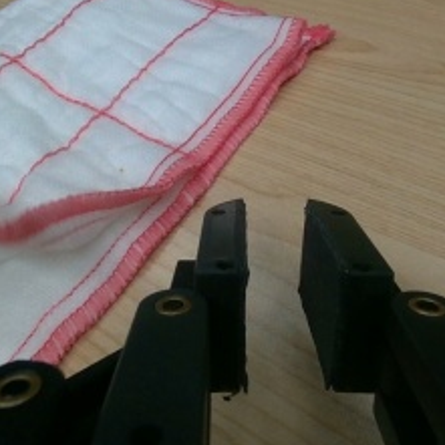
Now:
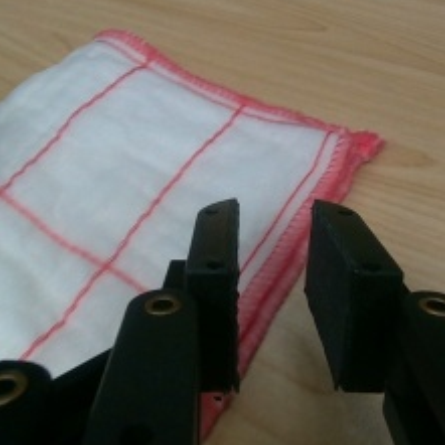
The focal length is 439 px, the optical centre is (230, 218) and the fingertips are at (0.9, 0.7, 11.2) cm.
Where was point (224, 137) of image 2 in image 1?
[201, 27]
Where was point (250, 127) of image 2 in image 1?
[223, 20]
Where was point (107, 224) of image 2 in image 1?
[103, 85]
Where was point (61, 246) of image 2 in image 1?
[66, 101]
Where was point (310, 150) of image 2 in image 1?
[270, 31]
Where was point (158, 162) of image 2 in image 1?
[145, 41]
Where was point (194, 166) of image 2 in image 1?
[176, 44]
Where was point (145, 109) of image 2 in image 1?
[136, 5]
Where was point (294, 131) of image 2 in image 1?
[259, 20]
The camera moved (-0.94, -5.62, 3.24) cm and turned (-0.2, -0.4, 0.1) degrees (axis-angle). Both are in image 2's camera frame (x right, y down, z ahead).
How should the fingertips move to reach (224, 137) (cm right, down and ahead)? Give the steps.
Same point in image 1: (201, 27)
Lens distortion: small
Without the rotation = (201, 27) rotated by (0.2, 0.4, -0.1) degrees = (204, 25)
Disparity in y = 25 − 137 = -112 px
Pixels from centre = 25 − 218 = -193 px
Depth = (focal length × move down − pixels from centre × move ahead) ÷ disparity = (439 × (-5.62) − (-193) × 3.24) ÷ (-112) = (-2467.18 − (-625.32)) ÷ (-112) = -1841.86 ÷ (-112) = 16.4 cm
Right of the camera = (x − centre x) × depth ÷ focal length = (224 − 230) × 16.4 ÷ 439 = -0.2 cm
Down from the camera = (y − centre y) × depth ÷ focal length = (137 − 218) × 16.4 ÷ 439 = -3.0 cm
Offset = (right, down, depth) − fingertips = (-0.2, -3.0, 16.4) − (0.9, 0.7, 11.2) = (-1.1, -3.7, 5.2) cm
Would closing now pinch that exact spot? no
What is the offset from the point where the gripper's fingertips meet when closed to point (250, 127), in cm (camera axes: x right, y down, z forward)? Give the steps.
Same point in image 1: (223, 20)
Lens distortion: small
Without the rotation = (223, 20) rotated by (0.2, 0.4, -0.1) degrees = (226, 18)
Disparity in y = 18 − 127 = -109 px
Pixels from centre = 18 − 218 = -200 px
Depth = (focal length × move down − pixels from centre × move ahead) ÷ disparity = (439 × (-5.62) − (-200) × 3.24) ÷ (-109) = (-2467.18 − (-648)) ÷ (-109) = -1819.18 ÷ (-109) = 16.7 cm
Right of the camera = (x − centre x) × depth ÷ focal length = (250 − 230) × 16.7 ÷ 439 = 0.8 cm
Down from the camera = (y − centre y) × depth ÷ focal length = (127 − 218) × 16.7 ÷ 439 = -3.5 cm
Offset = (right, down, depth) − fingertips = (0.8, -3.5, 16.7) − (0.9, 0.7, 11.2) = (-0.1, -4.2, 5.5) cm
Would closing now pinch that exact spot? no
